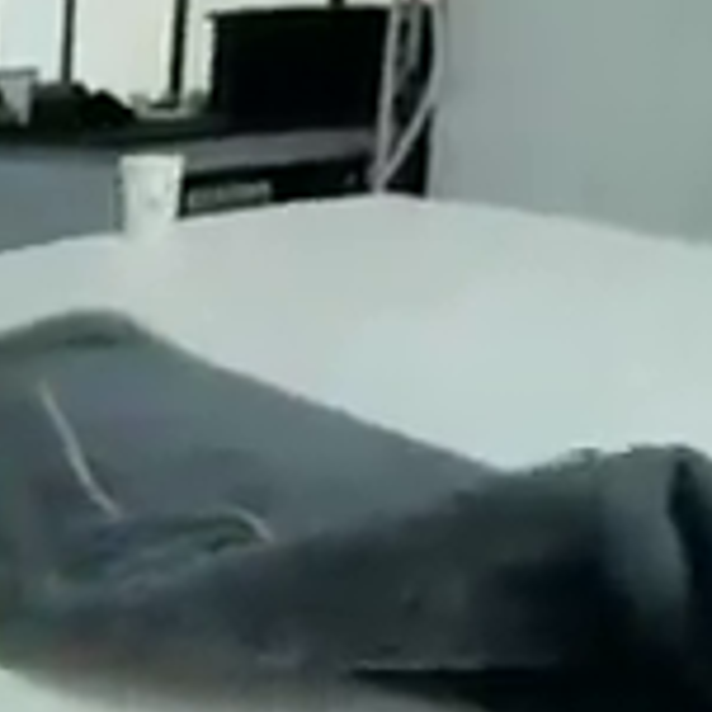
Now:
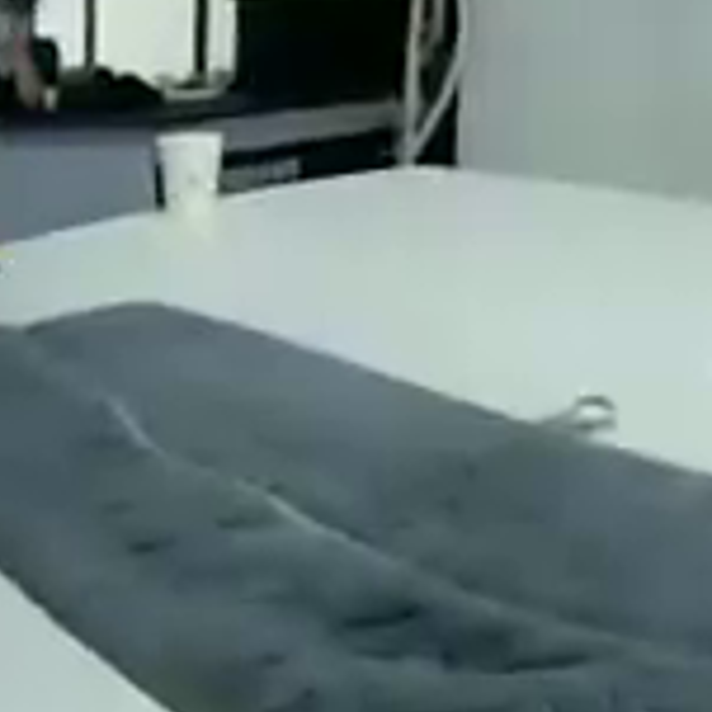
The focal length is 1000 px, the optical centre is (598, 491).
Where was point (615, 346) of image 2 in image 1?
[582, 384]
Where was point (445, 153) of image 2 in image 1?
[416, 180]
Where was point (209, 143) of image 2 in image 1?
[171, 166]
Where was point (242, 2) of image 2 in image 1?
[219, 23]
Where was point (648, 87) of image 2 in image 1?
[622, 119]
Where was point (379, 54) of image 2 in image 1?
[354, 79]
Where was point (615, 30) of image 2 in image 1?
[591, 61]
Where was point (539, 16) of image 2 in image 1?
[515, 45]
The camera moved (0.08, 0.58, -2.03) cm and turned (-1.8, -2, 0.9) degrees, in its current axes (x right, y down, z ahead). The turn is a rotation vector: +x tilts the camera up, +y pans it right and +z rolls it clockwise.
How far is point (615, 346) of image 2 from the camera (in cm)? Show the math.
Match in image 1: (582, 384)
Lens distortion: small
With the camera's turn undone = (582, 384) rotated by (1.8, 2, -0.9) degrees = (615, 352)
Parallax in y = 352 - 346 = 6 px, too small to triangulate
Depth by eye ~ 61.1 cm
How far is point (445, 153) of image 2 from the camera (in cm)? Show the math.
Match in image 1: (416, 180)
Lens distortion: too large to triangulate
Depth by eye ~ 311.7 cm
